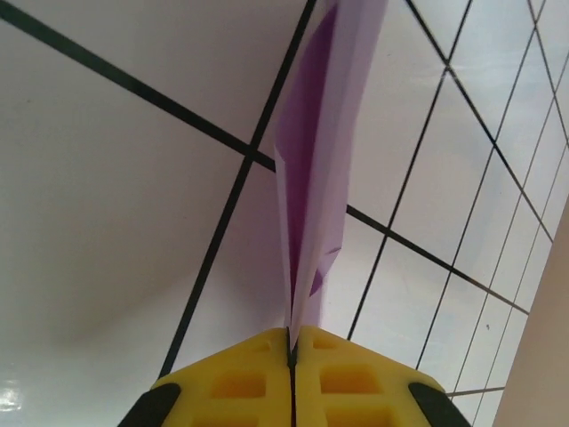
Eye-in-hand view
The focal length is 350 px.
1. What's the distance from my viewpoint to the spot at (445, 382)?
0.298 m
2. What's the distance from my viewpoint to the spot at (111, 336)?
0.103 m
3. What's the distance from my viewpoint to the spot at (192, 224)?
0.113 m
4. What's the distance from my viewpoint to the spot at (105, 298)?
0.099 m
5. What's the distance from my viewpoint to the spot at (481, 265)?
0.297 m
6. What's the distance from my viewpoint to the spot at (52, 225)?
0.087 m
